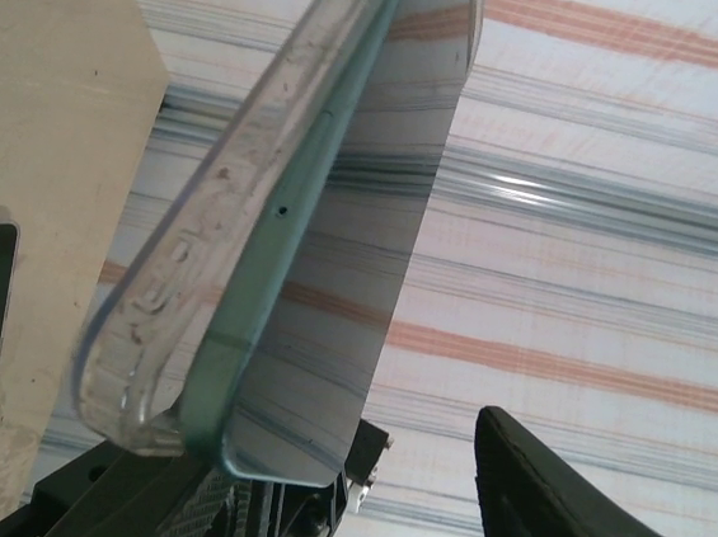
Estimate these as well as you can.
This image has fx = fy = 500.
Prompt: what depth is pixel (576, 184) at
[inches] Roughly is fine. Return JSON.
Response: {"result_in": 29}

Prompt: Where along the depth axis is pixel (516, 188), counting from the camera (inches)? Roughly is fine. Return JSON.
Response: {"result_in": 29}

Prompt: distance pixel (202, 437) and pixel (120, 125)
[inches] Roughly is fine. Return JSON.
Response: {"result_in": 24}

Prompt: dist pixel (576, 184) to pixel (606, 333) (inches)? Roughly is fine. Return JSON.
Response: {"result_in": 9}

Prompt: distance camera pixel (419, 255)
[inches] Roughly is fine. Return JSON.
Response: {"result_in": 28}

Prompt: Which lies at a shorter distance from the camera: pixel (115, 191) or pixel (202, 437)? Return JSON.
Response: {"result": "pixel (202, 437)"}

